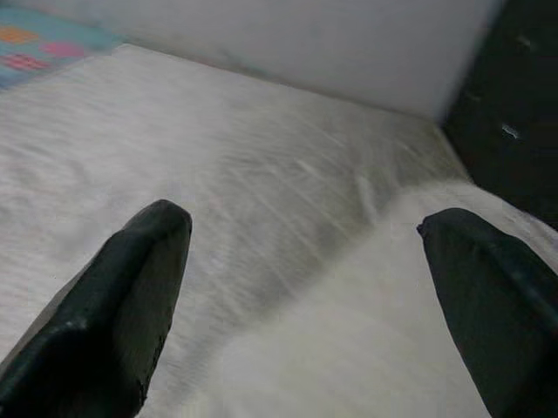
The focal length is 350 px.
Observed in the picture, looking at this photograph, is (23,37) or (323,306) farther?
(23,37)

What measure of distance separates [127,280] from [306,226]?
639 mm

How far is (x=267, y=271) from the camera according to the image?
0.583m

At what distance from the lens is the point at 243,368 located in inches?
14.23

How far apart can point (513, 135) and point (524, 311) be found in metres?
0.983

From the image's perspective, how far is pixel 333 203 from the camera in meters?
0.782

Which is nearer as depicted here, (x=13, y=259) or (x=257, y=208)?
(x=13, y=259)

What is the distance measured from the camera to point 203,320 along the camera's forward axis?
487 millimetres

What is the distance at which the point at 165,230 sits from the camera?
8.1 centimetres

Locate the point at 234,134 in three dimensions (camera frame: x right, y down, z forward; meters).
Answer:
(-0.117, -0.185, 0.931)

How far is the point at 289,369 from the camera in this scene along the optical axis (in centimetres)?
34.5

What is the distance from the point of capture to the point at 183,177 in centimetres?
73.6

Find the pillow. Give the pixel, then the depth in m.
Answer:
[366, 347], 0.346 m

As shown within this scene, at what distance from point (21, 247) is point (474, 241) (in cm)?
60.9

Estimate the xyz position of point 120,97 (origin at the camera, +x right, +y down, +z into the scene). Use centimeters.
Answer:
(-43.1, -29.2, 96.4)

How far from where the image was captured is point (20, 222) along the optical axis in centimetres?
55.6

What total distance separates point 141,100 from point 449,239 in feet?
3.358

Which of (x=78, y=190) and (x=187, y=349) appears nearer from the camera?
(x=187, y=349)
